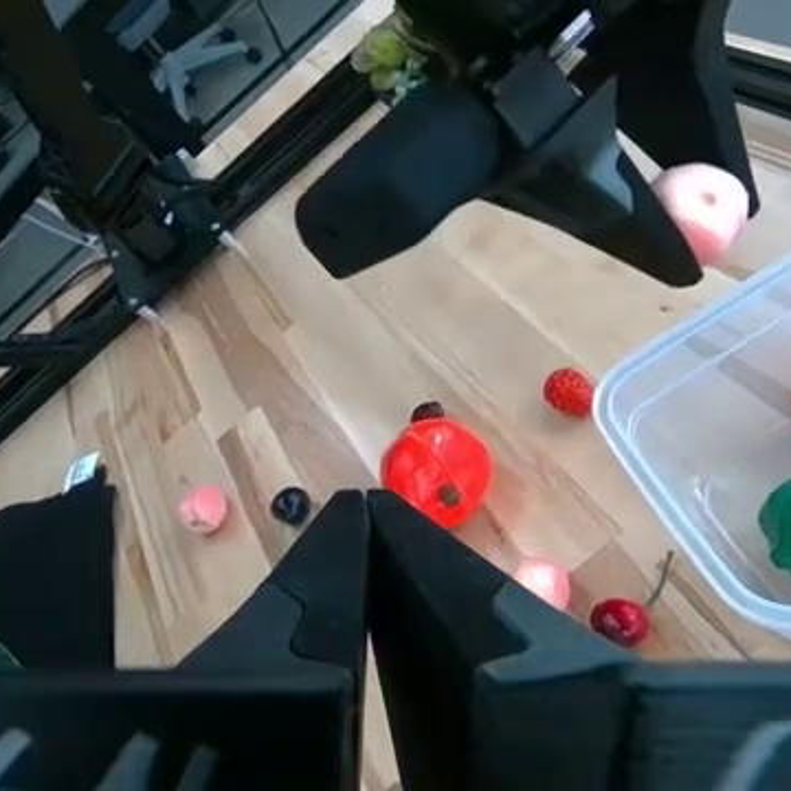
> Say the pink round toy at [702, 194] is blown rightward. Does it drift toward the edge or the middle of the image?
the edge
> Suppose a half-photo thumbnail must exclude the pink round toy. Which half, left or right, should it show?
left
